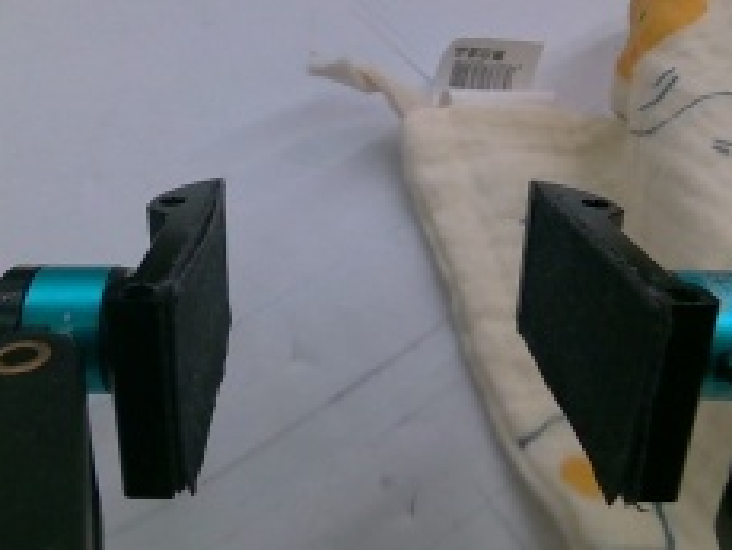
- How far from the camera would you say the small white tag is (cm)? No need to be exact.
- 20 centimetres.
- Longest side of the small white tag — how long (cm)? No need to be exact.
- 3 centimetres.
